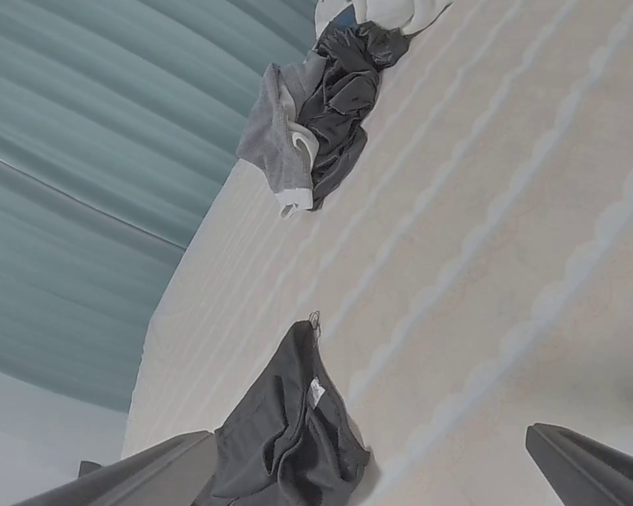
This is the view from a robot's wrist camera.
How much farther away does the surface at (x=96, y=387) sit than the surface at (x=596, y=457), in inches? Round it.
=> Around 87 in.
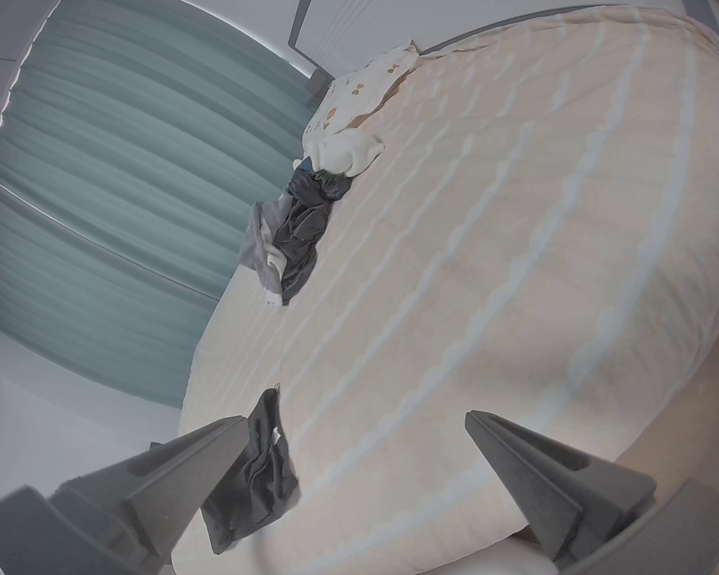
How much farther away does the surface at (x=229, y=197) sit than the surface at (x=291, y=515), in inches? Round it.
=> Around 48 in.
